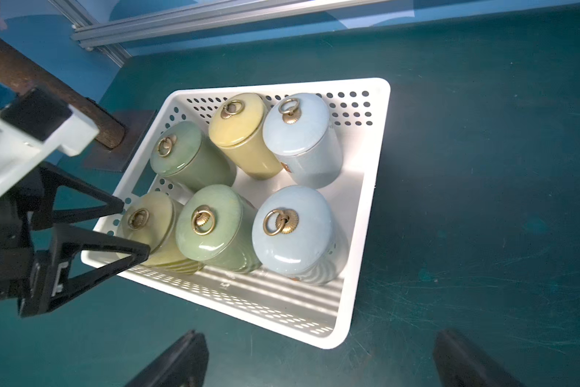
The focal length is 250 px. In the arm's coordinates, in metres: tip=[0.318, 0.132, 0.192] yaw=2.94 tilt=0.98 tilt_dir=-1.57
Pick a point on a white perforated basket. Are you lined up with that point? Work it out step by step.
White perforated basket: pixel (367, 214)
Where the gripper would land if lowered vertically: (367, 350)
Gap right in the picture ~ 0.017 m
Gap up in the picture ~ 0.102 m
Picture right, in the arm's axes = (cos(yaw), sin(yaw)) = (cos(2.94), sin(2.94)) = (-0.980, 0.200)
Picture up, in the arm's axes = (-sin(yaw), cos(yaw)) = (-0.200, -0.980)
Move = gap right * picture right + gap up * picture up = 0.017 * (-0.980, 0.200) + 0.102 * (-0.200, -0.980) = (-0.037, -0.097) m
Target = tip + move = (0.318, 0.132) + (-0.037, -0.097) = (0.281, 0.035) m
Distance to move = sqrt((-0.037)**2 + (-0.097)**2) = 0.104 m
Lined up (within 0.02 m)? 0.104 >= 0.02, so no
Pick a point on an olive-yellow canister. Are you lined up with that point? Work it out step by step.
Olive-yellow canister: pixel (146, 225)
Where the gripper would land if lowered vertically: (367, 350)
Gap right in the picture ~ -0.226 m
Gap up in the picture ~ 0.113 m
Picture right, in the arm's axes = (cos(yaw), sin(yaw)) = (cos(2.94), sin(2.94)) = (-0.980, 0.200)
Picture up, in the arm's axes = (-sin(yaw), cos(yaw)) = (-0.200, -0.980)
Move = gap right * picture right + gap up * picture up = -0.226 * (-0.980, 0.200) + 0.113 * (-0.200, -0.980) = (0.199, -0.156) m
Target = tip + move = (0.318, 0.132) + (0.199, -0.156) = (0.517, -0.024) m
Distance to move = sqrt(0.199**2 + (-0.156)**2) = 0.253 m
Lined up (within 0.02 m)? 0.253 >= 0.02, so no
